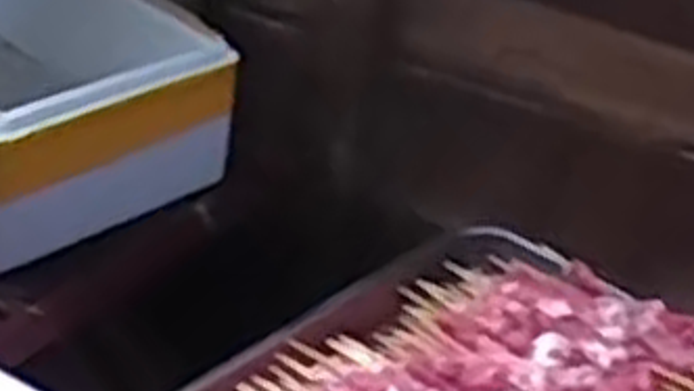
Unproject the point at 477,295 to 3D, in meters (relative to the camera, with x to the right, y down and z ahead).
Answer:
(0.075, 0.057, 0.786)

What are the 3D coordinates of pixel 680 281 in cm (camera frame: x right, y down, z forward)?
(25.0, 6.4, 103.2)

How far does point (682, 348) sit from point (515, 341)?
0.448ft

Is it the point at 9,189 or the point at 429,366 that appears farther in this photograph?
the point at 9,189

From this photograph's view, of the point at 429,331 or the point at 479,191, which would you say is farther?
the point at 479,191

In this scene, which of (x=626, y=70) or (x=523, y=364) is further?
(x=626, y=70)

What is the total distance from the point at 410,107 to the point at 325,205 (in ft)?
0.92

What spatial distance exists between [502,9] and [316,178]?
14.28 inches

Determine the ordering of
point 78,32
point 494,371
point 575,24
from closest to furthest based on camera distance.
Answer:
point 494,371 < point 575,24 < point 78,32

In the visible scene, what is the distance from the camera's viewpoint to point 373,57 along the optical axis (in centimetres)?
107.3

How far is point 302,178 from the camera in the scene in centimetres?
132.3

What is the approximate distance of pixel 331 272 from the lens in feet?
4.50

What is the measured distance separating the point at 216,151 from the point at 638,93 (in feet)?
1.04

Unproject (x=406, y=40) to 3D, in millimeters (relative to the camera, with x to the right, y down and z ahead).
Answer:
(46, -120, 1054)

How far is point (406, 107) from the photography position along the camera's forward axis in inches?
42.52

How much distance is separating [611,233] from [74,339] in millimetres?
443

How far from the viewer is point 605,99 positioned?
998mm

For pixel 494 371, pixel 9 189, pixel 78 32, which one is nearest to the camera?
pixel 494 371

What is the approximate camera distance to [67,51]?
3.730 ft

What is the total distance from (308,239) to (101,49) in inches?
13.06

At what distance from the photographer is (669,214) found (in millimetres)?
1010

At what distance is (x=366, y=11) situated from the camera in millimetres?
1055

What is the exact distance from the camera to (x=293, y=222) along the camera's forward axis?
1358 millimetres
